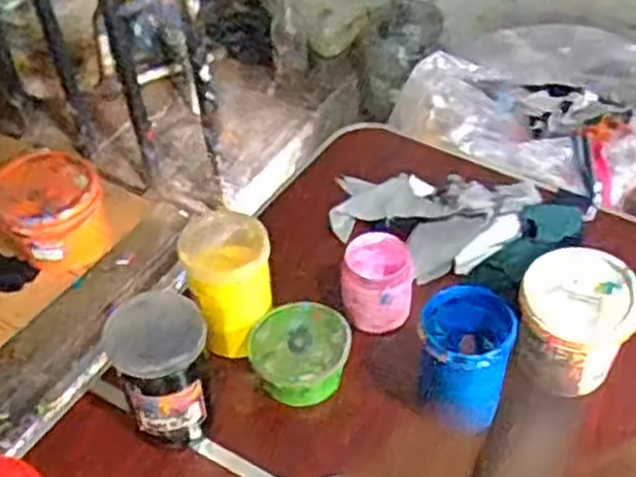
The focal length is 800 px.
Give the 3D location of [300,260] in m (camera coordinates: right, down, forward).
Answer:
(-0.023, 0.030, 1.071)

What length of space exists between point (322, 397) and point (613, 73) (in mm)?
1139

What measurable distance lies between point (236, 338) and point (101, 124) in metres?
1.355

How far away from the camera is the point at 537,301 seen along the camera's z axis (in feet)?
2.766

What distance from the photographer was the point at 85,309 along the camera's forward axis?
1.722 meters

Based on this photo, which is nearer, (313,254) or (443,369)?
(443,369)

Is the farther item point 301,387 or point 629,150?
point 629,150

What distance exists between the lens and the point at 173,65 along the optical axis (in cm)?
212.8

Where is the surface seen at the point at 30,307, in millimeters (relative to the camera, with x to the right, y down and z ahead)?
(-634, 155, 1811)

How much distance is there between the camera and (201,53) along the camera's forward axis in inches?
64.05

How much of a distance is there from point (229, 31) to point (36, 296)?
872 millimetres

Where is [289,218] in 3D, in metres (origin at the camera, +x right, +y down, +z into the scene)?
(-0.038, -0.026, 1.081)

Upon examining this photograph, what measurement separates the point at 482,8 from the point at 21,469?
187.8cm

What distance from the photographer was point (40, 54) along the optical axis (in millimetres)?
1959

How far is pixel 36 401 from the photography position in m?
1.623

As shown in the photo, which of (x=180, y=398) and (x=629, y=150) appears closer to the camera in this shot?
(x=180, y=398)

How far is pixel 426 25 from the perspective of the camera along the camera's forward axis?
6.852 feet

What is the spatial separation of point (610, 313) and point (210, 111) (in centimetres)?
106.4

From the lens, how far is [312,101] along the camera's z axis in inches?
87.47

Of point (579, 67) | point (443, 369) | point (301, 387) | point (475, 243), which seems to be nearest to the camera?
point (443, 369)

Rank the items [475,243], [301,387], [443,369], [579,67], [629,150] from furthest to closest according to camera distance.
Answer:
[579,67]
[629,150]
[475,243]
[301,387]
[443,369]

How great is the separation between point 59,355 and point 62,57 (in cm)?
72.8

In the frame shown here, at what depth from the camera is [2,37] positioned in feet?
6.323
